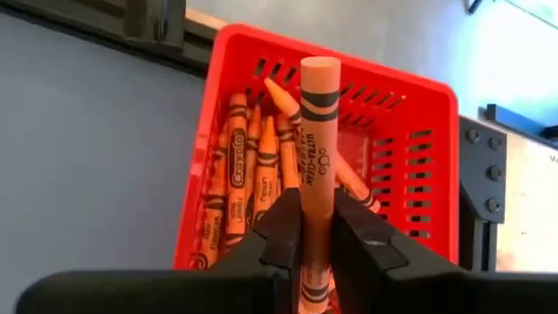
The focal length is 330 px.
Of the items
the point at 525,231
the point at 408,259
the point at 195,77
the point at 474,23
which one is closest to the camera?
the point at 408,259

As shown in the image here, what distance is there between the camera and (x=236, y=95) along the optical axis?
0.150 m

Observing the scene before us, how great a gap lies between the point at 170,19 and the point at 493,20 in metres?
1.779

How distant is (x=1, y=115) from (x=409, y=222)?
0.629ft

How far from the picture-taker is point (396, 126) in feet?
0.581

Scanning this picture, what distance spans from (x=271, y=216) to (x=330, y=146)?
0.073 feet

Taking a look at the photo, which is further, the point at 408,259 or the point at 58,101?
the point at 58,101

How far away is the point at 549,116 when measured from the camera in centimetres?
152.4

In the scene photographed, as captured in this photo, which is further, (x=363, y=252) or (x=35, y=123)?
(x=35, y=123)

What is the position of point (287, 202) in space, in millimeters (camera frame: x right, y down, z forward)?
(2, 12, 91)

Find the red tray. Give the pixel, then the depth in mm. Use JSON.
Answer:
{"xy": [399, 105], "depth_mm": 165}

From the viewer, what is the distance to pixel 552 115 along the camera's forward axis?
1531 mm

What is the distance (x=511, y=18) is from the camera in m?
1.538

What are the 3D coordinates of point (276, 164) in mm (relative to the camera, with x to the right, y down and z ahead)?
(-1, 3, 150)

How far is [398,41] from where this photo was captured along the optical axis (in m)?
1.239

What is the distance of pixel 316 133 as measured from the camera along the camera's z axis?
3.02 inches

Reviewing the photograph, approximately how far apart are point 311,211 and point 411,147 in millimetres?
105

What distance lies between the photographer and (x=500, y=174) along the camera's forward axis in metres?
0.210
